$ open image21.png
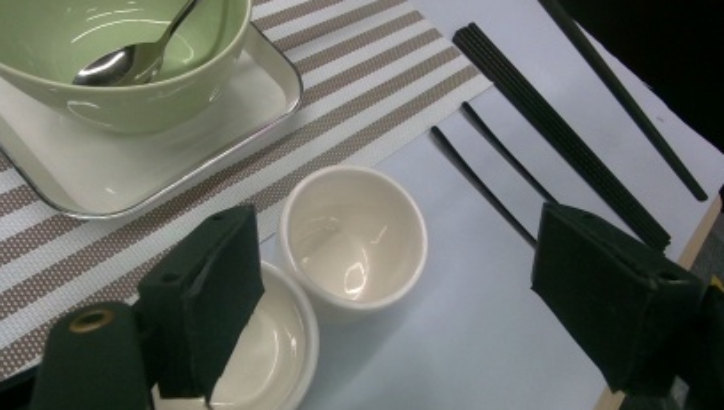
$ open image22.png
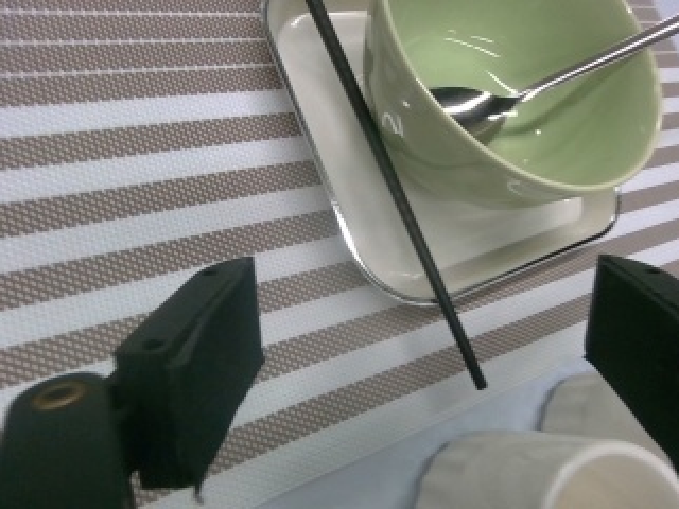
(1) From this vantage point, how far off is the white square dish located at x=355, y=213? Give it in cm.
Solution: ~18.9 centimetres
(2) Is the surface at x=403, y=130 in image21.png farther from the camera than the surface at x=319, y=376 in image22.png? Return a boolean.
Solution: true
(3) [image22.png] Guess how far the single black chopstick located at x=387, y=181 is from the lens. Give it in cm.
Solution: ~17.6 centimetres
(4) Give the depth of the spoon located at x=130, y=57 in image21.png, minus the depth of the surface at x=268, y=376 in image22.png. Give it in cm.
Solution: 3.2 centimetres
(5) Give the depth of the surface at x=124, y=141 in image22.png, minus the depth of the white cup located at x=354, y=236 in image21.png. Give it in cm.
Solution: -4.9 centimetres
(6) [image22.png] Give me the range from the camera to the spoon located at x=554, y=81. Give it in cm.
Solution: ~18.7 centimetres
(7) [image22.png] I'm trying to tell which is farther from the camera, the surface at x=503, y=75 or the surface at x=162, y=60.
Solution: the surface at x=503, y=75
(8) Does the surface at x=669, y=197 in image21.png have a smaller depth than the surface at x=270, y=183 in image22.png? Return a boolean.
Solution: false
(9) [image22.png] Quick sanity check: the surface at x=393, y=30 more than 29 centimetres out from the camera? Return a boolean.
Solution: false
